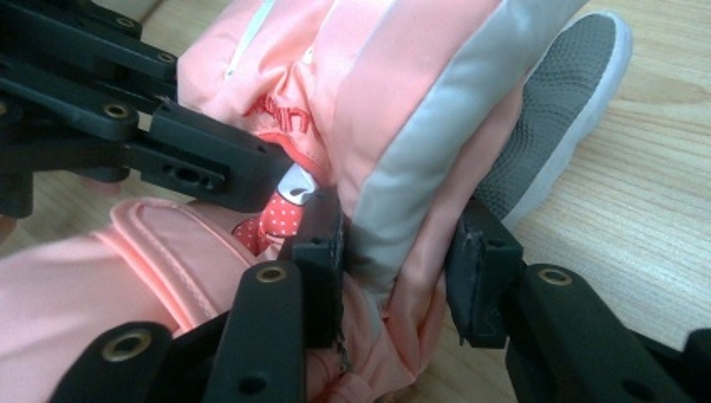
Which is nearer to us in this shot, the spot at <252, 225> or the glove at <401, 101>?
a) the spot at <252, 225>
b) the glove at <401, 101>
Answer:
b
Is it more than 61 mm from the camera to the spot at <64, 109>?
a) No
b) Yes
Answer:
b
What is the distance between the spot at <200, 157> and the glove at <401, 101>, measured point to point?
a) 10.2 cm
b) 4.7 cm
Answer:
b
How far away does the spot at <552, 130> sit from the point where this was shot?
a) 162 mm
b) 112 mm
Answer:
b
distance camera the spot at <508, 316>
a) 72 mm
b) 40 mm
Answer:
a
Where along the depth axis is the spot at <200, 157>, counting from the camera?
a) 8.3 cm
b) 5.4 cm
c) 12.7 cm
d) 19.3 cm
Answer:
a
